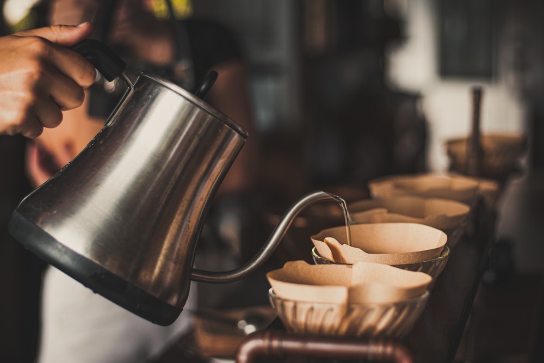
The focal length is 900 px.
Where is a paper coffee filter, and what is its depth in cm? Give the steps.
Position in the image: (346, 283)
Edge pixels: (268, 280), (428, 283)
Size in the image = sqrt((428 - 268)^2 + (283 - 280)^2) = 160 px
True size: about 12.4 cm
Depth = focal length * true size / size in the image = 900 * 12.4 / 160 = 69.8 cm
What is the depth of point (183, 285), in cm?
74.6
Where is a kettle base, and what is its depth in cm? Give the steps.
Position in the image: (91, 272)
Edge pixels: (10, 223), (173, 321)
Size in the image = sqrt((173 - 10)^2 + (321 - 223)^2) = 190 px
True size: about 15.1 cm
Depth = focal length * true size / size in the image = 900 * 15.1 / 190 = 71.5 cm
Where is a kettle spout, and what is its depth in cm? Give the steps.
Position in the image: (269, 242)
Edge pixels: (202, 282), (331, 194)
Size in the image = sqrt((331 - 202)^2 + (282 - 194)^2) = 156 px
True size: about 13.0 cm
Depth = focal length * true size / size in the image = 900 * 13.0 / 156 = 75.0 cm
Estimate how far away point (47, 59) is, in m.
0.74
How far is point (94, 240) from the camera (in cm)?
70.7
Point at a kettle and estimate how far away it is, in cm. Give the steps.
Position in the image: (141, 197)
Edge pixels: (92, 287), (196, 97)
Size in the image = sqrt((196 - 92)^2 + (287 - 97)^2) = 217 px
True size: about 17.7 cm
Depth = focal length * true size / size in the image = 900 * 17.7 / 217 = 73.4 cm
